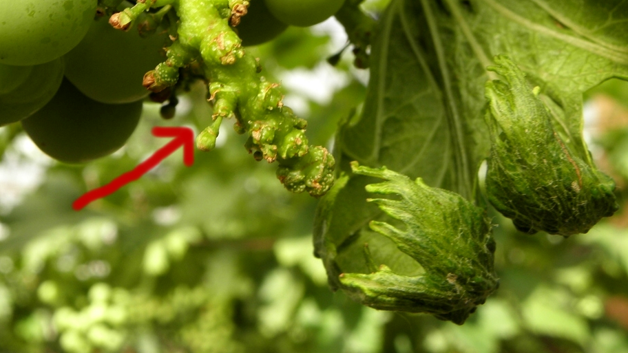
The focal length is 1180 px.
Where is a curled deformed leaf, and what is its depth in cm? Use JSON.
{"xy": [540, 162], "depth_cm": 15.0}
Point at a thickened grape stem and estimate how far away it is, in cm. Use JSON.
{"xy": [224, 57], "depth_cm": 13.6}
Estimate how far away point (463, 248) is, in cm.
14.7
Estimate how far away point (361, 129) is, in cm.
18.1
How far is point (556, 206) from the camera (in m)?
0.15
